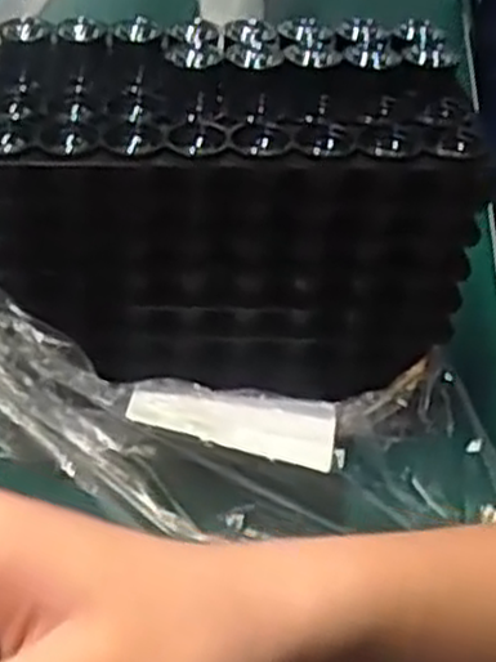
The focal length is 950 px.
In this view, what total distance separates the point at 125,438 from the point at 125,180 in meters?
0.101

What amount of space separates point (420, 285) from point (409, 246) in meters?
0.022

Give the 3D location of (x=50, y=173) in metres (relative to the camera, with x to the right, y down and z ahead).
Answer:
(-0.071, -0.057, 0.335)

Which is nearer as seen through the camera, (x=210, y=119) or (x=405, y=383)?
(x=210, y=119)

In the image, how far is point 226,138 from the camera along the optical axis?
1.133 ft

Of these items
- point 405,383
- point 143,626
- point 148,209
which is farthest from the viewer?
point 405,383

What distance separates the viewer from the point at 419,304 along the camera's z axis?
391mm

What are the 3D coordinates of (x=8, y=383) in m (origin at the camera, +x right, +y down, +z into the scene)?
(-0.096, 0.021, 0.373)

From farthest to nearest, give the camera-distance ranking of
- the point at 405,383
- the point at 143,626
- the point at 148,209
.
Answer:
1. the point at 405,383
2. the point at 148,209
3. the point at 143,626

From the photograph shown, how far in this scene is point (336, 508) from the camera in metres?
0.365

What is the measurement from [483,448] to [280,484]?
3.67 inches

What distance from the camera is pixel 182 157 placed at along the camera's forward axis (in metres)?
0.335

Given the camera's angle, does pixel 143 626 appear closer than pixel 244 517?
Yes

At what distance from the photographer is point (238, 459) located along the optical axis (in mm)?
360

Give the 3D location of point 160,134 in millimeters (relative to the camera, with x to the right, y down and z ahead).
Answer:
(-33, -73, 347)

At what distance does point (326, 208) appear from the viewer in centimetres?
35.1

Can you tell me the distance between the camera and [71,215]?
0.350 meters

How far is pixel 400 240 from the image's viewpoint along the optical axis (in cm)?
36.5

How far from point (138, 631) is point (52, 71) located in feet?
0.810

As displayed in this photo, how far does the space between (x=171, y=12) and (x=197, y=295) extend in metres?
0.696

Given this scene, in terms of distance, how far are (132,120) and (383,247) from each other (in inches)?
4.23

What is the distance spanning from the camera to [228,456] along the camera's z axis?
1.179 ft
